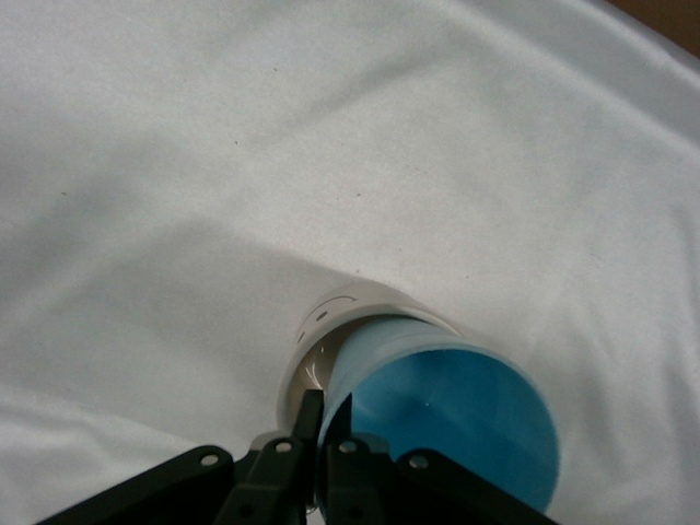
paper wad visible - Nope
